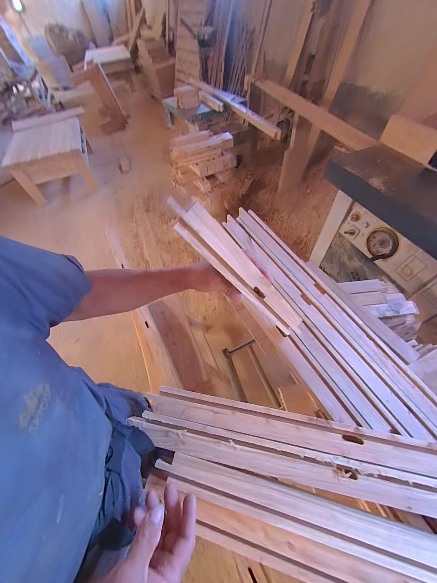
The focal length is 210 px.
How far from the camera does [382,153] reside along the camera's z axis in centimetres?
116.8

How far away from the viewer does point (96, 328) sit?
1.494m

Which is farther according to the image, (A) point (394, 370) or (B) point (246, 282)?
(A) point (394, 370)

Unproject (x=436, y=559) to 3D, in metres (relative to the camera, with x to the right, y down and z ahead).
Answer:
(0.326, 0.401, 0.309)

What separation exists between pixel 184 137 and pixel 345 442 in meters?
2.275

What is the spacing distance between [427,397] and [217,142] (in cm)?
190.5

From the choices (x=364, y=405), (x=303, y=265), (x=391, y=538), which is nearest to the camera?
(x=391, y=538)

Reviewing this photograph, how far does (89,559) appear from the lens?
0.235 m

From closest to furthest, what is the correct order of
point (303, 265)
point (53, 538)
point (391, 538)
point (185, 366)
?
point (53, 538)
point (391, 538)
point (303, 265)
point (185, 366)

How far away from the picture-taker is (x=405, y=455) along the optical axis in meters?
0.364

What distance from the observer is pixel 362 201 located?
1117 mm

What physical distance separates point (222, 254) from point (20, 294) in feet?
0.884

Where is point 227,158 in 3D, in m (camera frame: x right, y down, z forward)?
(0.076, -1.095, 1.704)

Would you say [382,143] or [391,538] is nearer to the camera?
[391,538]

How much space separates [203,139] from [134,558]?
2180mm

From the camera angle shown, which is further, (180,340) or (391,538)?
(180,340)

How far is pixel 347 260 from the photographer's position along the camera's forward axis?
4.406ft

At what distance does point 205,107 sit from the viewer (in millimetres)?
2116

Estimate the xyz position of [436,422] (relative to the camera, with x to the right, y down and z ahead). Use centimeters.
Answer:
(43.4, 26.2, 41.2)

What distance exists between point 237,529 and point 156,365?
1.965ft

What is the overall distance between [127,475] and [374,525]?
1.304 ft

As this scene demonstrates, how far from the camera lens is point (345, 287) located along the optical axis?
634mm

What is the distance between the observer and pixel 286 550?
331 millimetres
